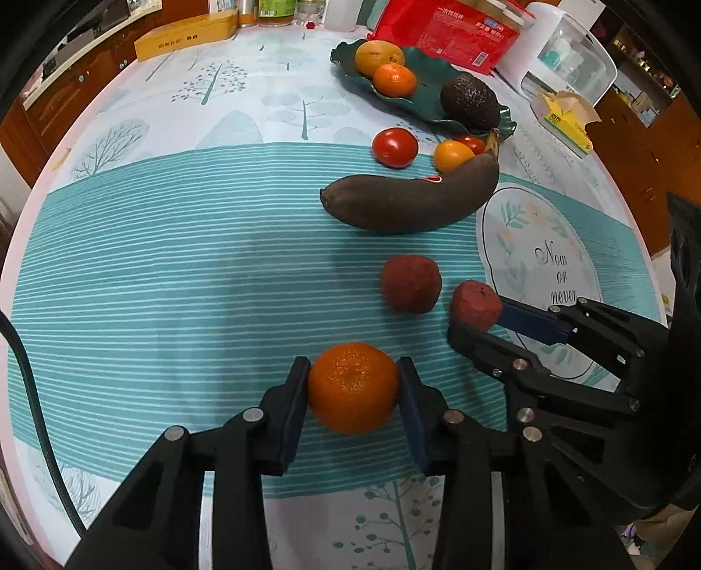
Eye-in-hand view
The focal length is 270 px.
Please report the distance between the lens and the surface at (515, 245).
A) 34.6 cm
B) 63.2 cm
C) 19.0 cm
C)
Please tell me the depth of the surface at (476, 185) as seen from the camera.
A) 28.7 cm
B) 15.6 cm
B)
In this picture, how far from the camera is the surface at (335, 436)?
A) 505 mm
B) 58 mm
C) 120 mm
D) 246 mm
C)
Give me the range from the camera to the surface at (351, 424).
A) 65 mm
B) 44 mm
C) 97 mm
C)
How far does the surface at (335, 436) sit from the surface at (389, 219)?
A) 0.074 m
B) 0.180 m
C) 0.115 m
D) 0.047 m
C)
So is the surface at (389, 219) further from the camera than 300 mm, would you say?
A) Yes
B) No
B)
